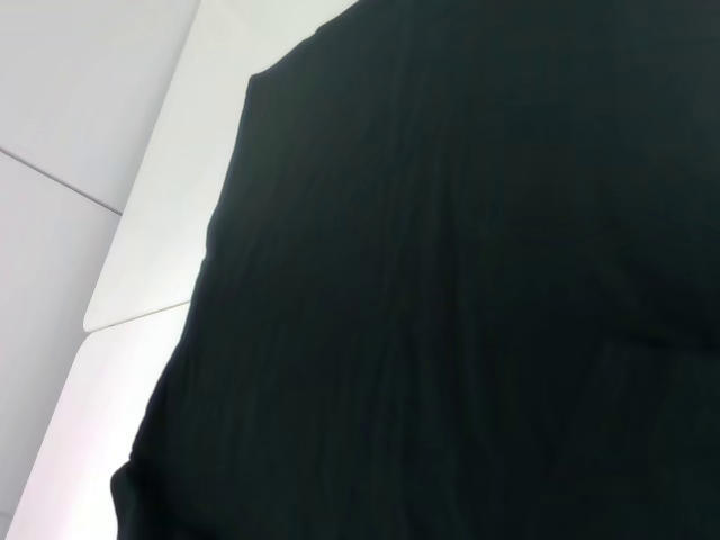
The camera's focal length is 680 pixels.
How far off is the shirt located at (473, 291) from whoever took this picture?
Answer:
roughly 39.5 centimeters
I need to know which of the table located at (125, 225) and the surface at (665, 347) is farther from the camera.
Answer:
the table located at (125, 225)
Report the depth value at the surface at (664, 133).
Answer:
roughly 35.1 centimeters
Tell me the distance between the surface at (11, 72) and the table located at (125, 225).
Answer:
roughly 23.1 centimeters
Is the surface at (605, 17) or is the surface at (11, 72) the farther one from the camera?
Answer:
the surface at (11, 72)
How far away from the viewer does the surface at (50, 322) sit?
Answer:
roughly 84.0 centimeters
What depth does the camera see the surface at (115, 82) at?
Answer:
roughly 94.1 centimeters
